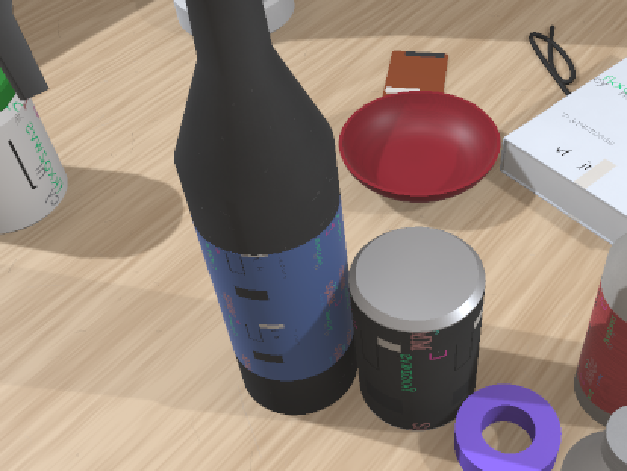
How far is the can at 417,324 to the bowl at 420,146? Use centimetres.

about 28.2 cm

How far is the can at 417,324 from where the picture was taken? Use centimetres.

about 39.0 cm

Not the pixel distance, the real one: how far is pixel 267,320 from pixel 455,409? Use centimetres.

about 13.1 cm

